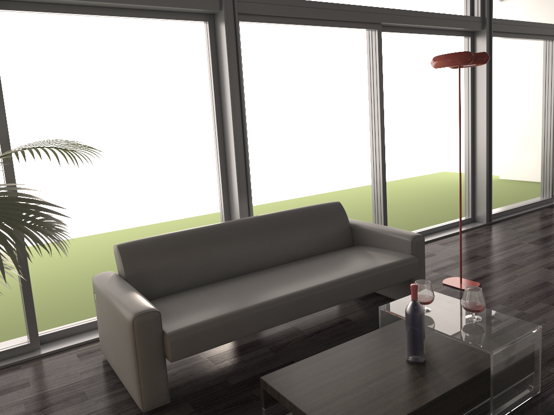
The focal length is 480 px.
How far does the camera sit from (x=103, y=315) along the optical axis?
273 cm

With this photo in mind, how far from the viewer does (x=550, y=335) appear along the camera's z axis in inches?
115

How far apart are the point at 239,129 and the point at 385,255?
1448 mm

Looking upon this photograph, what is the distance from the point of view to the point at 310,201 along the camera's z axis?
25.8 feet

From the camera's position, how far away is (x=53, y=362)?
9.74 feet

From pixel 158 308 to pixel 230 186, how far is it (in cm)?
138

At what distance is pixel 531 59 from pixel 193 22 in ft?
22.3

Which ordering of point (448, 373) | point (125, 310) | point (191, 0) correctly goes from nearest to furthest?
point (448, 373) < point (125, 310) < point (191, 0)

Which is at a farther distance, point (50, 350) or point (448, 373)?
point (50, 350)

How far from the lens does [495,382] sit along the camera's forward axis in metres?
2.11

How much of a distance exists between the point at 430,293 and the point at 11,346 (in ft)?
8.54

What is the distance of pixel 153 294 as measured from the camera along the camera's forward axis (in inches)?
115

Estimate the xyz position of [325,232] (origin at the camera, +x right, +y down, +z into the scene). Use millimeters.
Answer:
(370, 330, 3664)

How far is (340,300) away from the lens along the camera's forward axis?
291 centimetres

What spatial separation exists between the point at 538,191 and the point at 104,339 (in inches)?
275

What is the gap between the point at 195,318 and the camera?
2.47m

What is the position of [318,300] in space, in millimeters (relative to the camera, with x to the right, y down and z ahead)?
(242, 651, 2804)

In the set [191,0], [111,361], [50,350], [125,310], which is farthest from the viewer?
[191,0]

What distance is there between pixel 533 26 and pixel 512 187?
117 inches

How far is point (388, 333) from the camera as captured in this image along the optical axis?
2.54 meters

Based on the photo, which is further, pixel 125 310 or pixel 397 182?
pixel 397 182

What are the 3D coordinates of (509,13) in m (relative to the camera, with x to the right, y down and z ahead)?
(4.06, -3.06, 8.36)

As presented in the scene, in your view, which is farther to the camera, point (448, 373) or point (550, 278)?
point (550, 278)
